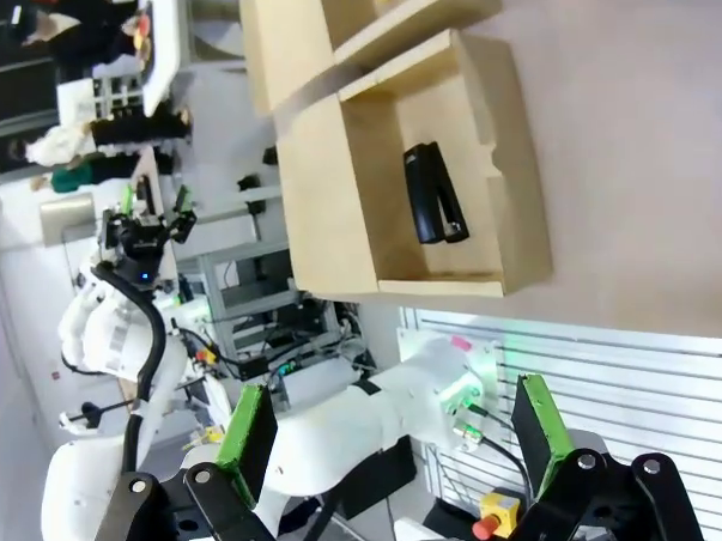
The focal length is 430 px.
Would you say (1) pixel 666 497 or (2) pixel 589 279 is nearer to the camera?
(1) pixel 666 497

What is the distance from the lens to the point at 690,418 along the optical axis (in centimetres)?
41.7

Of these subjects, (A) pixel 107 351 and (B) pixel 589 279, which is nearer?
(B) pixel 589 279

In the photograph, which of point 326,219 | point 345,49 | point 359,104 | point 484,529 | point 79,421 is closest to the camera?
point 345,49

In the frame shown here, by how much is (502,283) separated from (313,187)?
30.2 centimetres

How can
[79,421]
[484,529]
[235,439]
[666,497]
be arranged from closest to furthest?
[666,497], [235,439], [484,529], [79,421]

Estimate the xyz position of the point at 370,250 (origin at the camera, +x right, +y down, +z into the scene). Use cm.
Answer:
(1.1, -2.3, 50.6)

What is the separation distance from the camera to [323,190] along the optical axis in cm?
55.2

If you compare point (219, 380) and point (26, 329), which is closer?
point (219, 380)

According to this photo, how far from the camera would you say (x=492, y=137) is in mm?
352

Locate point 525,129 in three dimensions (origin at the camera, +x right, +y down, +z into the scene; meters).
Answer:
(0.157, -0.136, 0.386)

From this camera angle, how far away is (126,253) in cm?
59.4

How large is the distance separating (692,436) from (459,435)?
38.7cm

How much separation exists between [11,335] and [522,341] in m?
5.57

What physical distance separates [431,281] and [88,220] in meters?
5.80

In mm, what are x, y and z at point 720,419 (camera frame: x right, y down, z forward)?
(441, 180, 381)

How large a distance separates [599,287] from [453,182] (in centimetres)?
20.4

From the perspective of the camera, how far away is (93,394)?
4.68 metres

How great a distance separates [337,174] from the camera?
521mm

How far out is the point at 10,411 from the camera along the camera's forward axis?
10.163ft

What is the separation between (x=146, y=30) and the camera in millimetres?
1458

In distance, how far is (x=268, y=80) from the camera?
23.30 inches

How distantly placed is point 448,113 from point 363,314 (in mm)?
1893
